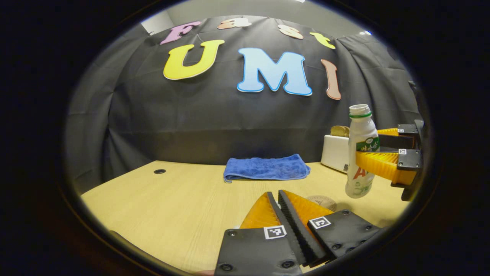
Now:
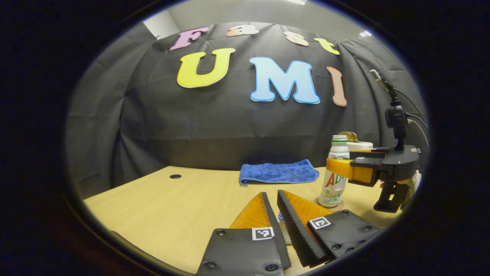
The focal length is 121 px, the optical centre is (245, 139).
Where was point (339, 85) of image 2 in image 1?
[333, 78]
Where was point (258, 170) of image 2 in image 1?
[244, 165]
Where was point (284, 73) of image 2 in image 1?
[274, 63]
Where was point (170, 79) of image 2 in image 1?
[157, 72]
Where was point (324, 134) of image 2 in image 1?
[317, 127]
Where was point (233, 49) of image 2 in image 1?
[223, 40]
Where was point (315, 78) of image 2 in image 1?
[307, 69]
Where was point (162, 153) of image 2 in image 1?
[148, 148]
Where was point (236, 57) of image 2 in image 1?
[225, 48]
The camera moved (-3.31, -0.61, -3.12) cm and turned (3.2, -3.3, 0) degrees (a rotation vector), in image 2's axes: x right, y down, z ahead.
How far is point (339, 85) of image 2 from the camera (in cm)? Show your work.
Match in image 1: (333, 78)
Lens distortion: too large to triangulate
Depth ≈ 54.0 cm
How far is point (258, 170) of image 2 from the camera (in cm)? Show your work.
Match in image 1: (244, 165)
Lens distortion: too large to triangulate
Depth ≈ 52.9 cm
